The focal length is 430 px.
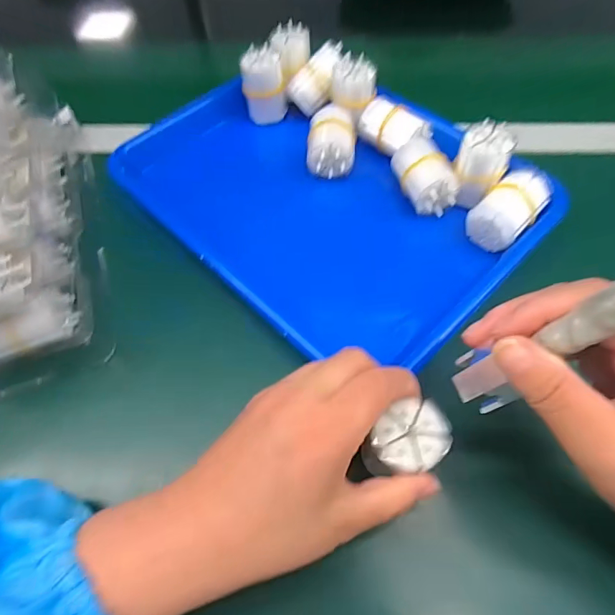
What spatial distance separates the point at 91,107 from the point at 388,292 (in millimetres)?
2073

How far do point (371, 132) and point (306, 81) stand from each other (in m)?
0.082

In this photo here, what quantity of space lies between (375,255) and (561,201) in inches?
5.84

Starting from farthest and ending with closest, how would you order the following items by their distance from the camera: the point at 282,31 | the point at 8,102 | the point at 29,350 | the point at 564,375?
the point at 282,31, the point at 8,102, the point at 29,350, the point at 564,375

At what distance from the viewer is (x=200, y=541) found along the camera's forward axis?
185mm

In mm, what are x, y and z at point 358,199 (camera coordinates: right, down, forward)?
(46, -99, 394)

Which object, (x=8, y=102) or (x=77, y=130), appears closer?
(x=8, y=102)

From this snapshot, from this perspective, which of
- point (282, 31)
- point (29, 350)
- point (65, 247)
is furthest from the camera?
point (282, 31)

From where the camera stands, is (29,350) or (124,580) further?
(29,350)

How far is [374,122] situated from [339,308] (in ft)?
0.576

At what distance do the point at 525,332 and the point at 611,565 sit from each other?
16.3cm

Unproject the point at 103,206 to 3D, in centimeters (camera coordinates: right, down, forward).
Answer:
(-19.0, -9.4, 40.2)

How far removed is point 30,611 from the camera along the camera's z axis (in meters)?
0.165

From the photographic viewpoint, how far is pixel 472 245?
34.6 cm

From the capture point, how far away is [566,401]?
0.172 meters

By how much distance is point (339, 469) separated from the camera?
0.194 meters

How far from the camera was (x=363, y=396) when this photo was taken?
0.674 ft

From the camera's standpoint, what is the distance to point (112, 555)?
0.611 ft

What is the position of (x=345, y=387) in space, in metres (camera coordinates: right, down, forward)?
(0.019, 0.039, 0.208)

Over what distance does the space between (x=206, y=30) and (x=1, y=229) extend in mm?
1256

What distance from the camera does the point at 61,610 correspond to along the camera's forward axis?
0.563 ft

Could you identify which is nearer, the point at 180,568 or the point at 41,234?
the point at 180,568

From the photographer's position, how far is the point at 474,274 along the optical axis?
33.6cm
